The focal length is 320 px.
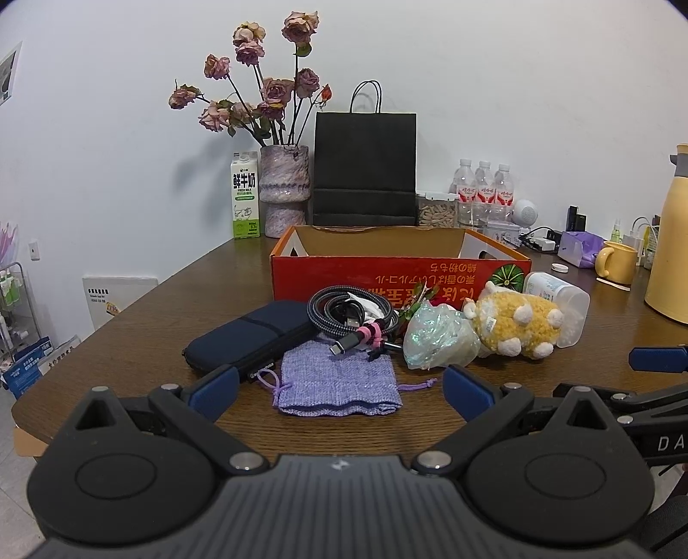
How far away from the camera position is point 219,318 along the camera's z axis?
373 millimetres

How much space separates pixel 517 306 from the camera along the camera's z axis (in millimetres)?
246

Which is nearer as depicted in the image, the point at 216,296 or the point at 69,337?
the point at 216,296

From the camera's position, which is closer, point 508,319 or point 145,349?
point 508,319

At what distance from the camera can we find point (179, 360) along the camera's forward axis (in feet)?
0.92

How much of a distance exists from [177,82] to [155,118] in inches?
5.50

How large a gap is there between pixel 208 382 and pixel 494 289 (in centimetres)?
31.3

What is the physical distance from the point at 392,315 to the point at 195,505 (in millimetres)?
282

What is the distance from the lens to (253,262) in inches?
23.80

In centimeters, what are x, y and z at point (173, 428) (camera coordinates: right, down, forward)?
(-4.5, 3.8, 7.2)

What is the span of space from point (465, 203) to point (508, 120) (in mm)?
328

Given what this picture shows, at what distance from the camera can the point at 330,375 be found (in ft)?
0.80

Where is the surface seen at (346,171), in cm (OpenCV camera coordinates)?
(1.3, -29.0, 76.6)

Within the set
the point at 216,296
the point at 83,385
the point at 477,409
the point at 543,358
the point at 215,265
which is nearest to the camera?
the point at 477,409

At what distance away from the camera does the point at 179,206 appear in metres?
0.92

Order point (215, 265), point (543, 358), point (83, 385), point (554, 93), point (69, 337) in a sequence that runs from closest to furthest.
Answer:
point (83, 385)
point (543, 358)
point (215, 265)
point (554, 93)
point (69, 337)

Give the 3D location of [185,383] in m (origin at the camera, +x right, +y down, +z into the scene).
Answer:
(-0.135, 0.083, 0.246)

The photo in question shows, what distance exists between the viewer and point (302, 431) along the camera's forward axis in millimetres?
204

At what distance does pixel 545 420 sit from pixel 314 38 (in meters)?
1.02

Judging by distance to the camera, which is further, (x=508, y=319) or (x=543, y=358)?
(x=543, y=358)

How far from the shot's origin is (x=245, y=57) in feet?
1.78

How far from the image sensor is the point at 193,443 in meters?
0.07

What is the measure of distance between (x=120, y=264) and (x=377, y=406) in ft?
3.86
